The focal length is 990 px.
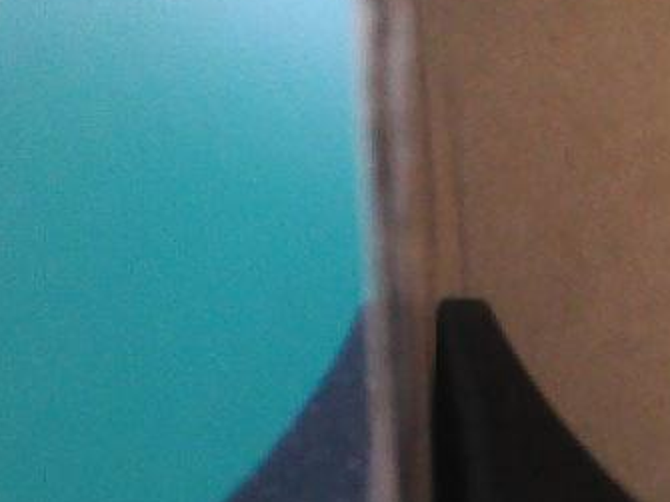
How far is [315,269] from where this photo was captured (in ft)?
1.30

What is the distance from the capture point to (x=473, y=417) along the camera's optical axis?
0.297 ft

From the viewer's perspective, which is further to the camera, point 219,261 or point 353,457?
point 219,261

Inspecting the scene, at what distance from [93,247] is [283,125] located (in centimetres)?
11.7

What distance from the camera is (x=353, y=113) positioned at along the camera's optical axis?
0.38 meters

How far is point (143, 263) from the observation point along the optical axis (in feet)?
1.46

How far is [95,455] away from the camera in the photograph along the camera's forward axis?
0.47 metres

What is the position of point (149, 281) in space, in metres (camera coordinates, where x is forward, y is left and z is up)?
(0.444, 0.080, -0.012)

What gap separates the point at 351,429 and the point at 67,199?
399 millimetres

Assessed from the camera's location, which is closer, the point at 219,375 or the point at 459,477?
the point at 459,477

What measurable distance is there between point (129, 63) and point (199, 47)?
0.04 metres

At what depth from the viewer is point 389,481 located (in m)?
0.08

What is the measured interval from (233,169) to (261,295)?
0.05 metres

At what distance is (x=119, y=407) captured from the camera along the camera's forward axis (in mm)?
461

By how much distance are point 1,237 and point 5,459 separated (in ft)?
0.34

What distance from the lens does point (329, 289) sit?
0.39 m

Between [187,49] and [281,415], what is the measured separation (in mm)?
156

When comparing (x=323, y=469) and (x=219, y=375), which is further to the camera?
(x=219, y=375)

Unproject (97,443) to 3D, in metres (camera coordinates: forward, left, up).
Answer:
(0.471, 0.104, -0.083)

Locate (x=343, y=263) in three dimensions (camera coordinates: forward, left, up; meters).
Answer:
(0.388, -0.003, -0.005)

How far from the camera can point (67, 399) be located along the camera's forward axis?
47.8 cm
